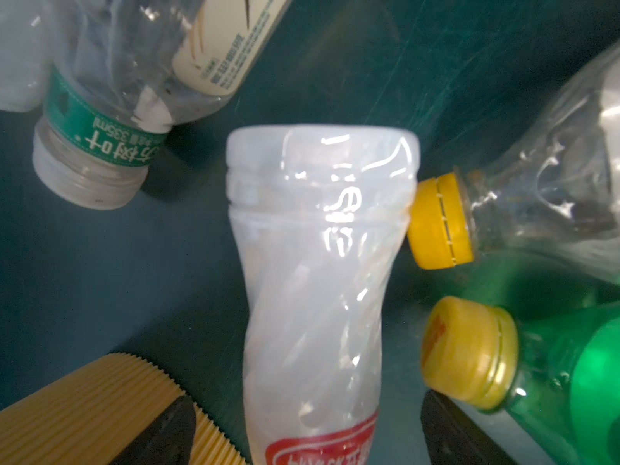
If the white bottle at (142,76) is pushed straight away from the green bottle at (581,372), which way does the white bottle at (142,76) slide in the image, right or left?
Left.
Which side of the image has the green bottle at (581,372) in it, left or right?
Right.
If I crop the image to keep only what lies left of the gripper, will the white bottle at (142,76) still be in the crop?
Yes.
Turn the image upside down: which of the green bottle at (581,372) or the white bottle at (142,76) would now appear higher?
The green bottle.
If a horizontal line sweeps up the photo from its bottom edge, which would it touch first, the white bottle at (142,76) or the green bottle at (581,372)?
The green bottle.
